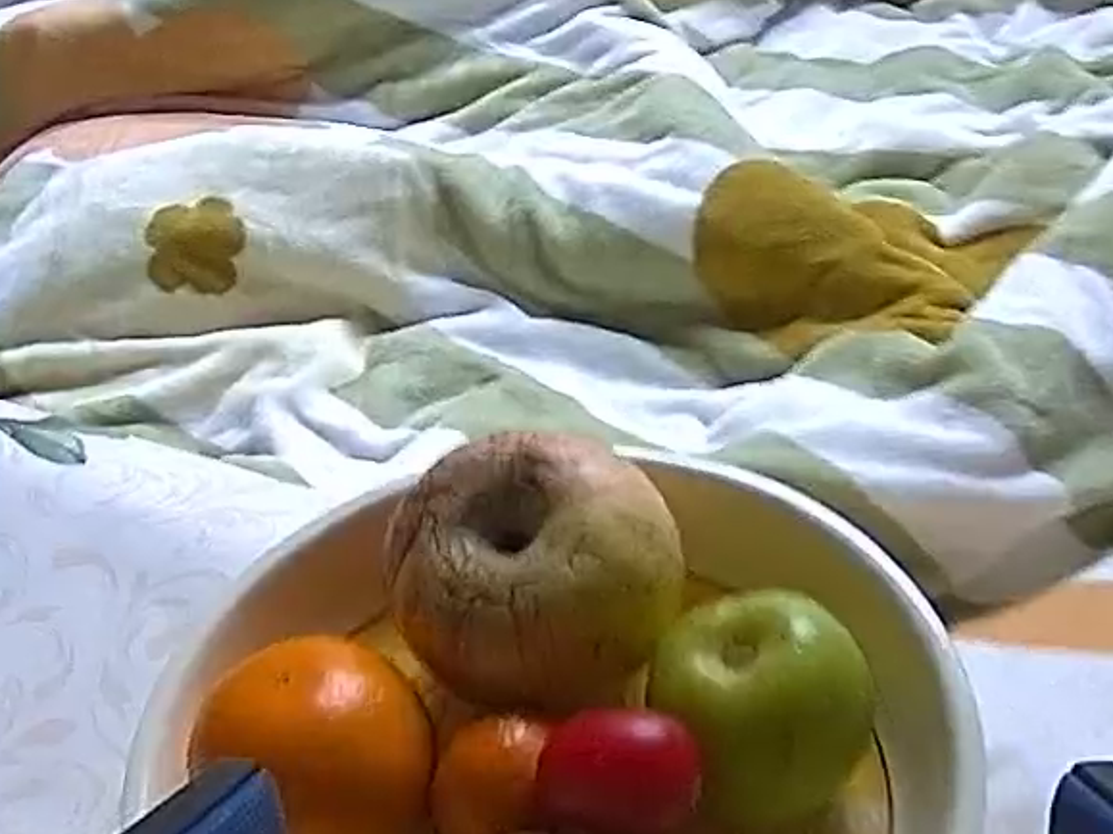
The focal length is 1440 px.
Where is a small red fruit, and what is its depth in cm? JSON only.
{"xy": [619, 775], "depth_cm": 29.3}
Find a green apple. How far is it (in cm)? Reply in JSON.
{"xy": [769, 681], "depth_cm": 30.9}
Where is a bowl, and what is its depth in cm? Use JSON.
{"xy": [748, 533], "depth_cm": 37.9}
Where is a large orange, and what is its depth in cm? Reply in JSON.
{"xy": [343, 740], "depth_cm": 30.8}
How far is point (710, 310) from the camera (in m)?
0.762
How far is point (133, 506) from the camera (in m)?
0.440
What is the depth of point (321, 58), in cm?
94.2
